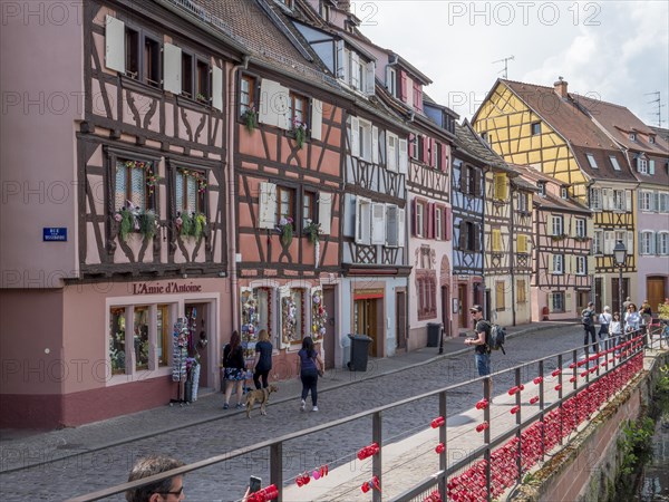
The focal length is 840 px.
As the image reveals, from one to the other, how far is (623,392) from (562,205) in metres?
32.7

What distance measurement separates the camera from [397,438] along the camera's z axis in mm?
5965

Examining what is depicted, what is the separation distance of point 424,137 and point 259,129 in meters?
12.4

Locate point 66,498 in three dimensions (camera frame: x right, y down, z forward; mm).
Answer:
(-2490, 2293, 7797)

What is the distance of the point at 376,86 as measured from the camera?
2833 centimetres

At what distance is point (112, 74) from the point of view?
13945mm

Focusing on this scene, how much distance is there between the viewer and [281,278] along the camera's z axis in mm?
19781

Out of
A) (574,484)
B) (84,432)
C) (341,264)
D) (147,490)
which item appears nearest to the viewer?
(147,490)

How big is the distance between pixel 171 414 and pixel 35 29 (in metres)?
6.74

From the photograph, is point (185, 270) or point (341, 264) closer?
point (185, 270)

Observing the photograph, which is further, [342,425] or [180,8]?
[180,8]

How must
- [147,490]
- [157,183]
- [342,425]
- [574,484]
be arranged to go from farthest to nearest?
[157,183] → [574,484] → [342,425] → [147,490]

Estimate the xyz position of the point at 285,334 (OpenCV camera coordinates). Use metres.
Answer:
(-1.13, 1.94, 19.62)

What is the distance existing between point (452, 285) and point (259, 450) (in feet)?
98.1

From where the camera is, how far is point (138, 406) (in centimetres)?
1480

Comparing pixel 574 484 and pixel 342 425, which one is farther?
pixel 574 484

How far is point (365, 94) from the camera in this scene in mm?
25594

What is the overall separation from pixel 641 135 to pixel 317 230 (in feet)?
139

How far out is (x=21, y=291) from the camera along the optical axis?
13289 millimetres

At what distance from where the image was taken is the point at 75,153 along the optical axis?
1315 cm

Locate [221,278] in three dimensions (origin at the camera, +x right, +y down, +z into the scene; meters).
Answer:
(-2.36, 0.57, 17.48)

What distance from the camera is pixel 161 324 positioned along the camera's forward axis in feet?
52.1

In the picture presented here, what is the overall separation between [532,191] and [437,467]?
38903mm
